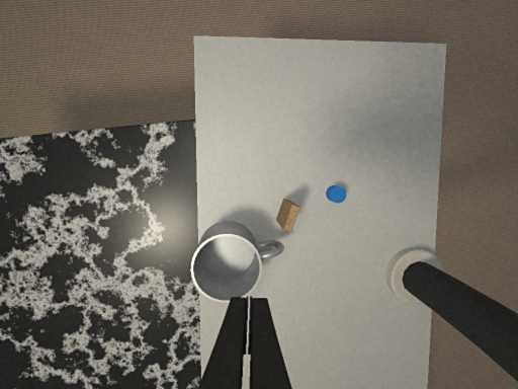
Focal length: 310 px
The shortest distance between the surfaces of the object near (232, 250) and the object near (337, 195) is 10.1cm.
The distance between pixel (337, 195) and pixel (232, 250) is 18.3cm.
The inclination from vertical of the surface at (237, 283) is 0 degrees.
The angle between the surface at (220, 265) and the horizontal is 0 degrees.
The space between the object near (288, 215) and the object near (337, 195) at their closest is 5.8cm.
